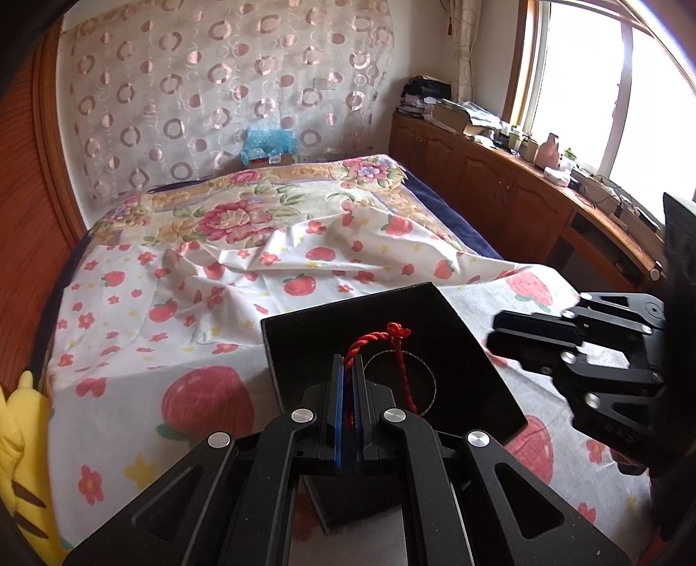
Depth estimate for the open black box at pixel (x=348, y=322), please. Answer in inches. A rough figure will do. 7 inches
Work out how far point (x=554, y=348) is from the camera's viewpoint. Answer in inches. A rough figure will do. 4 inches
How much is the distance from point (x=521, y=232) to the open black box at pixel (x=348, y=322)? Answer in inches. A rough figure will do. 53 inches
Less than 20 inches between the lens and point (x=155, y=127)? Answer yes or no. no
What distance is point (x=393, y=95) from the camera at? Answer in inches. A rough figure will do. 63 inches
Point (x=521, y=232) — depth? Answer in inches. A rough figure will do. 45 inches
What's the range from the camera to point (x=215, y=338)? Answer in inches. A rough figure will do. 18 inches
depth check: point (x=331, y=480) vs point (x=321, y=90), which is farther point (x=321, y=90)
